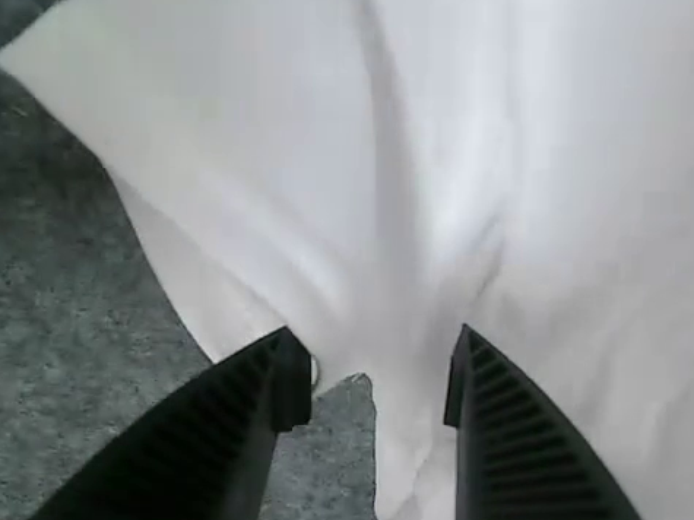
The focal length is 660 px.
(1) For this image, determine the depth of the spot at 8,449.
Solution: 19.8 centimeters
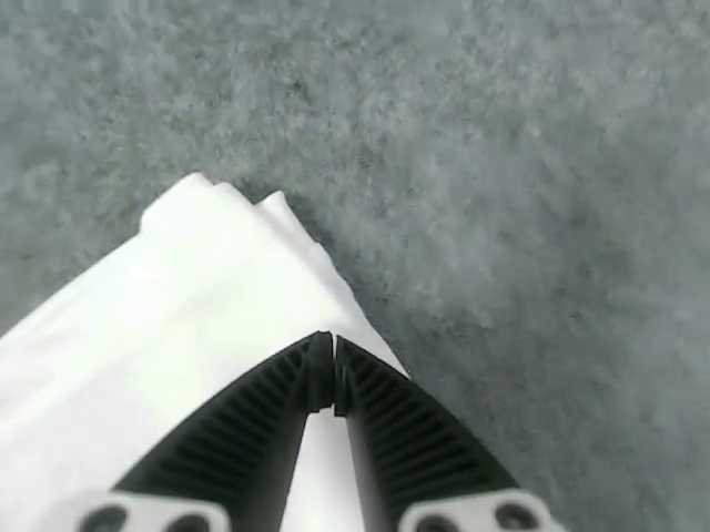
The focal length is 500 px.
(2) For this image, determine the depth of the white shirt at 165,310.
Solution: 13.7 centimeters
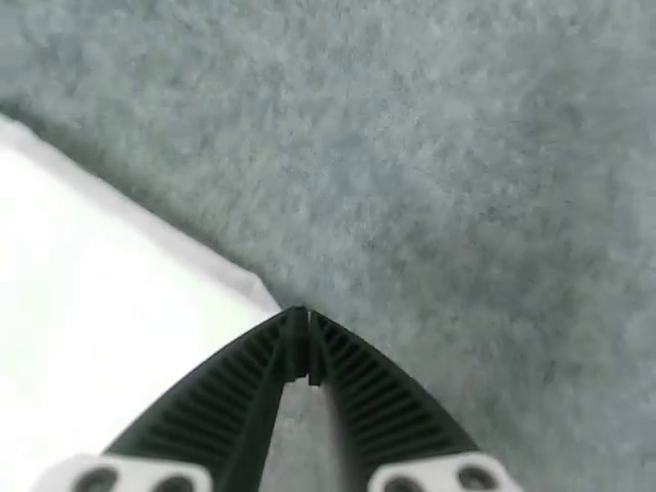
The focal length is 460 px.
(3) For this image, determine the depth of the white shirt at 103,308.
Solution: 19.1 centimeters
